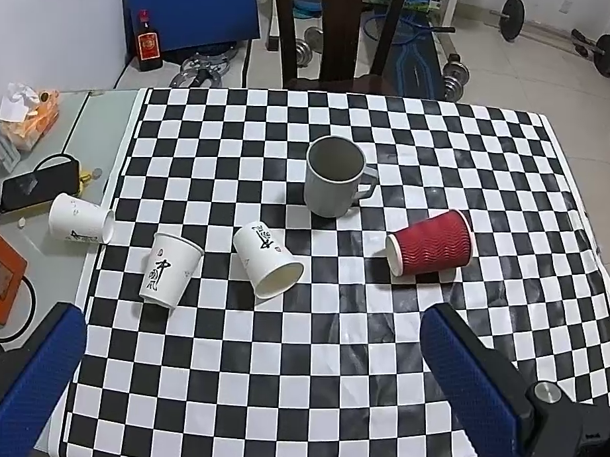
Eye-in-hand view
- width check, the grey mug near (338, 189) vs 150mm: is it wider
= no
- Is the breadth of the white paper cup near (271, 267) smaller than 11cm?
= yes
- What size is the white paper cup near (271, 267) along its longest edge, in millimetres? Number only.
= 106
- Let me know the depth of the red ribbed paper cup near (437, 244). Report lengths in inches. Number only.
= 19.9
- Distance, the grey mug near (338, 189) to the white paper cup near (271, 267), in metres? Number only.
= 0.146
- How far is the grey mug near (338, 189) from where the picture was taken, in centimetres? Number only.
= 55.4
